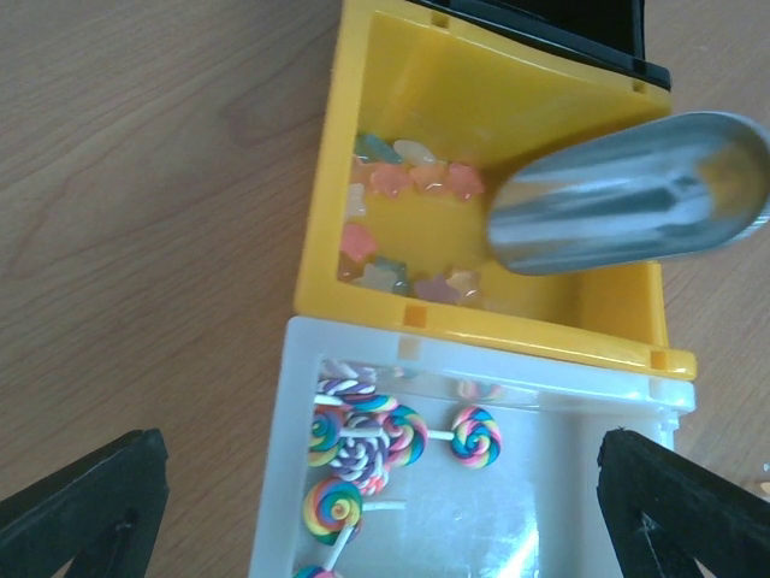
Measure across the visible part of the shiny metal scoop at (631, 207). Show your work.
Real span ≈ 5.5 cm
Opposite edges: (620, 132), (640, 259)
Span in pixels = √((640 - 620)² + (259 - 132)²) = 129 px
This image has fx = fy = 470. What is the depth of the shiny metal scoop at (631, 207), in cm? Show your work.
Depth = focal length × real span / span in pixels = 470 × 5.5 / 129 = 20.0 cm
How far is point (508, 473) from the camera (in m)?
0.216
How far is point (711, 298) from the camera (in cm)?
28.5
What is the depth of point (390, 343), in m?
0.135
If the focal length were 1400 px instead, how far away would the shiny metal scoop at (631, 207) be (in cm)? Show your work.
Depth = focal length × real span / span in pixels = 1400 × 5.5 / 129 = 59.7 cm
